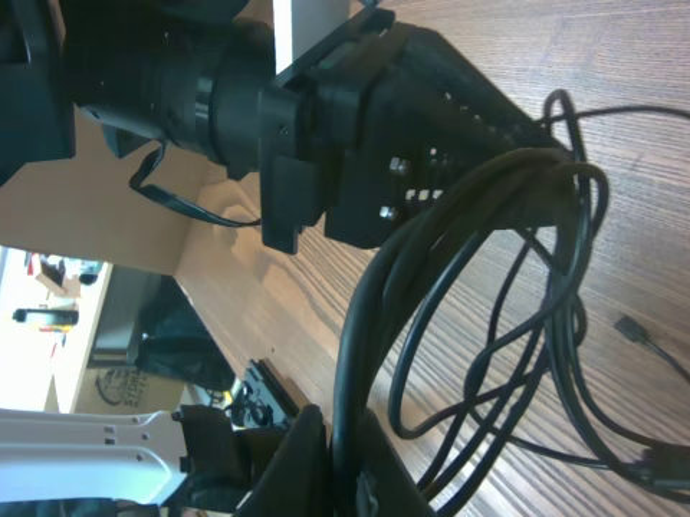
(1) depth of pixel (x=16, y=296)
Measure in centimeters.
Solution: 209.2
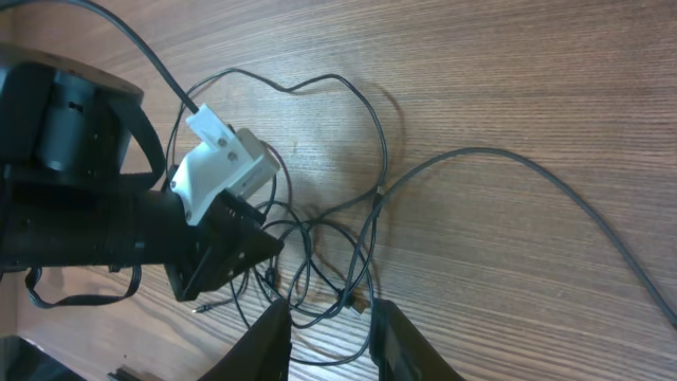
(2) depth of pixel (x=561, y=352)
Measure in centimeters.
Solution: 25.2
